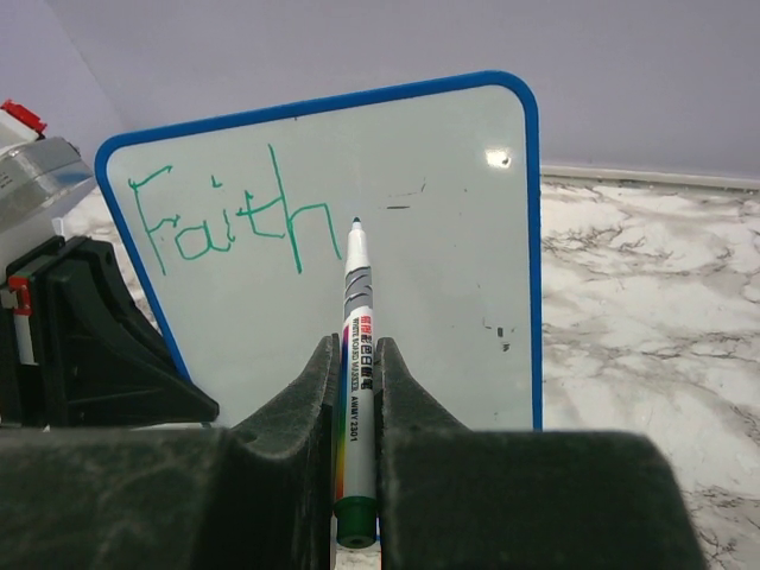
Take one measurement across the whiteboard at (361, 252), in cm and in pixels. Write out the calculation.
Actual size ≈ 21.1 cm
Edges: (131, 257), (540, 249)
Size in pixels = sqrt((540 - 131)^2 + (257 - 249)^2) = 409 px
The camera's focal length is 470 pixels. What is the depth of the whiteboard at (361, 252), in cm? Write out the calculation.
Distance from the camera = focal length * actual size / size in pixels = 470 * 21.1 / 409 = 24.2 cm
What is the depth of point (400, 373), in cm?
11.2
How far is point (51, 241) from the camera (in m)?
0.249
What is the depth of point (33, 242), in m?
0.238
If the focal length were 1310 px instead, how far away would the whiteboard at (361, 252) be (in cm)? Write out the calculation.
Distance from the camera = focal length * actual size / size in pixels = 1310 * 21.1 / 409 = 67.6 cm
